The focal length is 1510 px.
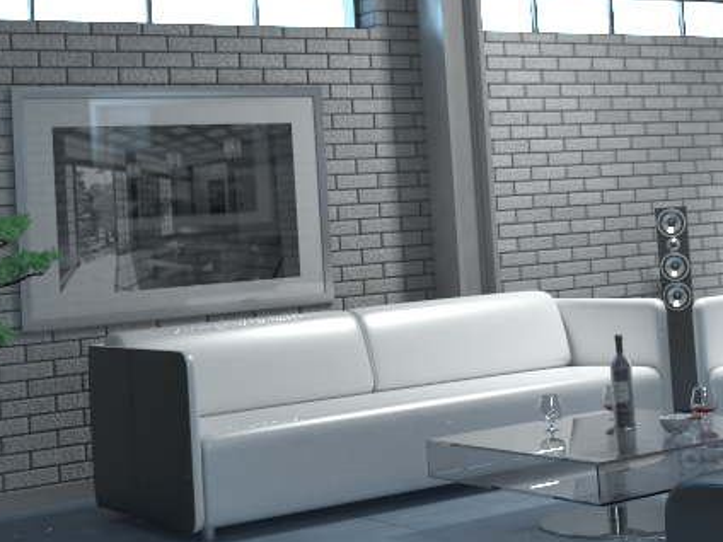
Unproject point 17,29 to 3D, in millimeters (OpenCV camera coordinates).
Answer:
(-1435, -1009, 6327)

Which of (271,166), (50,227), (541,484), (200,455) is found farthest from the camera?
(271,166)

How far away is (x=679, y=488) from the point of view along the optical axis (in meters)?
3.97

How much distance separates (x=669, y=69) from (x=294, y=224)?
2.57m

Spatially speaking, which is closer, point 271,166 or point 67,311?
point 67,311

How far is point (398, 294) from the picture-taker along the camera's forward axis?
24.0 feet

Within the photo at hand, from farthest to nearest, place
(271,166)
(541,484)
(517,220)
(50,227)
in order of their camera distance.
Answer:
(517,220)
(271,166)
(50,227)
(541,484)

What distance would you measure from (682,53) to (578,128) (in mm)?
905

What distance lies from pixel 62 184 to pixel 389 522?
2081mm

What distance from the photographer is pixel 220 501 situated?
5266 millimetres

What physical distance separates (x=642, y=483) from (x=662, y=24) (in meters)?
4.53

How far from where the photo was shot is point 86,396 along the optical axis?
21.3ft

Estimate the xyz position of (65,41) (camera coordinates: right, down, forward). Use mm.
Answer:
(-1258, -977, 6439)

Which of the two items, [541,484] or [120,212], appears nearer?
[541,484]

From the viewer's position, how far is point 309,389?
610cm

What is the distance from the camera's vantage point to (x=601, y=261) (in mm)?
8002

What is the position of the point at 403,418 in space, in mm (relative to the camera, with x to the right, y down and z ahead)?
(157, 539, 5660)

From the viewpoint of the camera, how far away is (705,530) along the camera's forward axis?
3.89 metres

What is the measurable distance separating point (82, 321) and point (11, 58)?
1.14m

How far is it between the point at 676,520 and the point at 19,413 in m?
3.23

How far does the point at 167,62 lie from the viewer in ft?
21.9

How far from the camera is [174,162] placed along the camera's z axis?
6.68 metres

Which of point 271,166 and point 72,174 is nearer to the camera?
point 72,174
